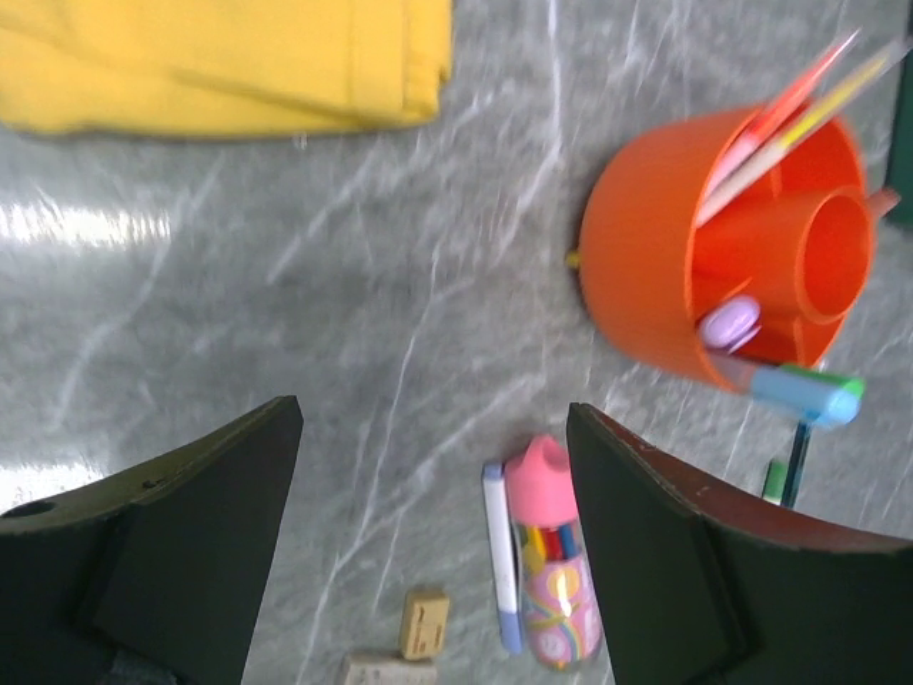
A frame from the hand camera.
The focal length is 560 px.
How far from the camera would you say the small tan block @ (425,610) is? Reply in plain English. Answer: About 302 mm from the camera.
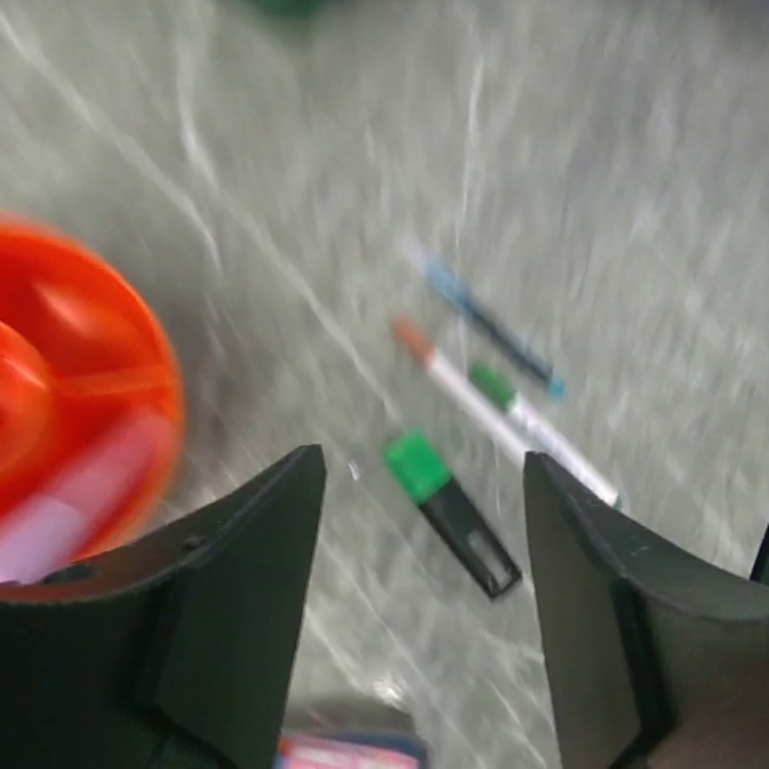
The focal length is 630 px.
How far from the camera would you say the blue-capped pen @ (441,279) is? Reply in plain English. Answer: About 391 mm from the camera.
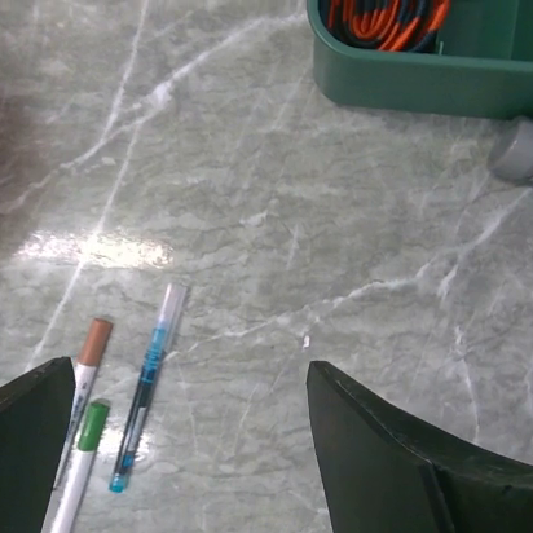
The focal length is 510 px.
How far from the camera would you say the green-capped marker @ (96,414) is? Reply in plain English. Answer: About 332 mm from the camera.
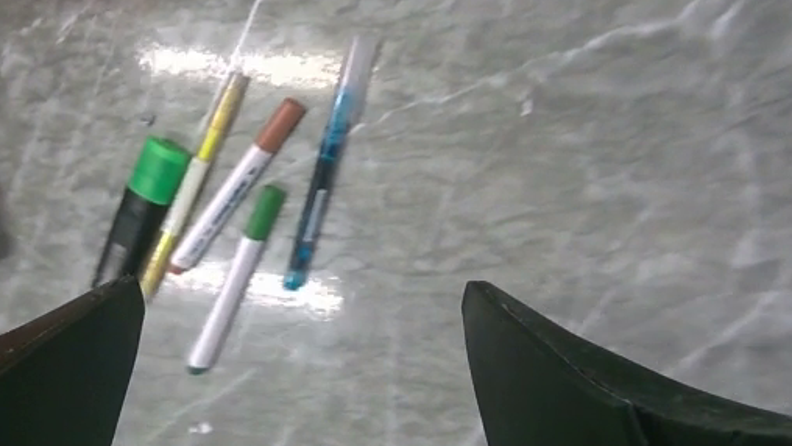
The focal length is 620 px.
How far from the camera would you say the blue-capped pen @ (351,86) is? Reply in plain English. Answer: About 323 mm from the camera.
